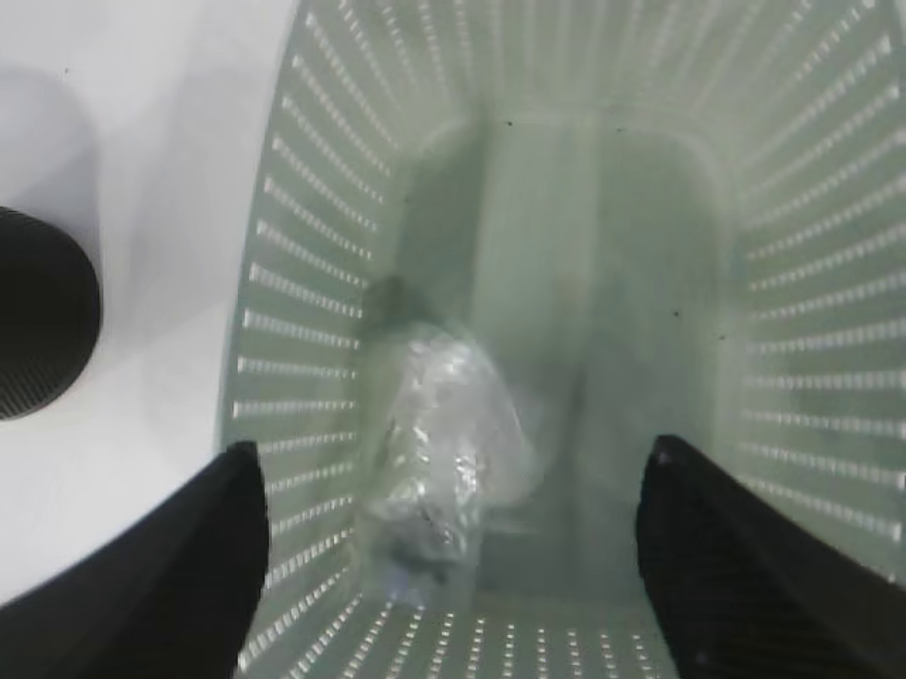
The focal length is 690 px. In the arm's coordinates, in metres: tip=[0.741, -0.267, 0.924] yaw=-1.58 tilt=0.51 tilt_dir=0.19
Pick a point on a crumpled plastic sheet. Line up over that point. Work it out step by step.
Crumpled plastic sheet: at (442, 449)
Going straight down, the gripper lands at: (479, 410)
Gap right in the image ≈ -0.013 m
Gap up in the image ≈ -0.013 m
Image right, in the arm's axes = (cos(yaw), sin(yaw)) = (cos(-1.58), sin(-1.58)) = (-0.009, -1.000)
Image up, in the arm's axes = (-sin(yaw), cos(yaw)) = (1.000, -0.009)
Move = gap right * image right + gap up * image up = -0.013 * (-0.009, -1.000) + (-0.013) * (1.000, -0.009) = (-0.013, 0.013) m
Goal = tip + move = (0.741, -0.267) + (-0.013, 0.013) = (0.728, -0.254) m
Length of the move = sqrt((-0.013)^2 + 0.013^2) = 0.018 m
Lined up to begin with (within 0.02 m)? 0.018 < 0.02, so yes
